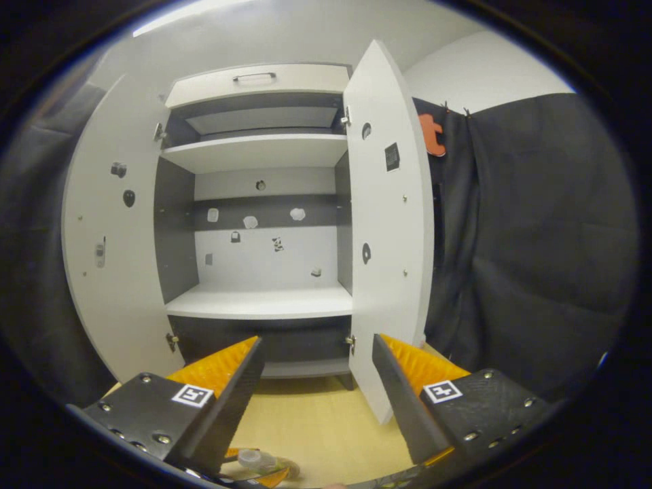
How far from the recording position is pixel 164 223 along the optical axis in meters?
0.435

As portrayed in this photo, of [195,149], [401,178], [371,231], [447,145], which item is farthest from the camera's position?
[447,145]

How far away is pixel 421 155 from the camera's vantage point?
0.198 m

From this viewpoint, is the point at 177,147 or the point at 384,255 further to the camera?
the point at 177,147

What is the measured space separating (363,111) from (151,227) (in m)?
0.511

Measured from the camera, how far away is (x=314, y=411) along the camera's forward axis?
1.385ft

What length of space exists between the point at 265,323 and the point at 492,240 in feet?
3.679

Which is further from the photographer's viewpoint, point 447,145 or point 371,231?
point 447,145

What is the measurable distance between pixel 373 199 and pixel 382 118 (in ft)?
0.474

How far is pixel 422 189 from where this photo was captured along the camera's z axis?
0.202 m

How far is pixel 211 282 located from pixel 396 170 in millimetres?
689

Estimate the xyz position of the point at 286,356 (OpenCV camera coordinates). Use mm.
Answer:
(-122, 409, 608)

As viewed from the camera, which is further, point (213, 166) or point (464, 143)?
point (464, 143)

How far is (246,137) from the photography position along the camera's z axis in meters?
0.415

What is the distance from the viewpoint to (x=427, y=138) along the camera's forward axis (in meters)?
0.846

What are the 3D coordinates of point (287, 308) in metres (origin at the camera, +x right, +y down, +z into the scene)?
(-0.092, 0.177, 0.502)

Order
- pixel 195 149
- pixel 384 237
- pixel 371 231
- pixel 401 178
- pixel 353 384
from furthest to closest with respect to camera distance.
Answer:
1. pixel 353 384
2. pixel 195 149
3. pixel 371 231
4. pixel 384 237
5. pixel 401 178

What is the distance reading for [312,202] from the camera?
2.285ft

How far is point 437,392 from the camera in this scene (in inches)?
2.43

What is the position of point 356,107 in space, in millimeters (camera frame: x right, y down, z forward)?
(65, -306, 347)

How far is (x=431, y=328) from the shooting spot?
38.60 inches

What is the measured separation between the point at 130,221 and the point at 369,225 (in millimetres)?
447

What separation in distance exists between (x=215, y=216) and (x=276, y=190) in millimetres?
226
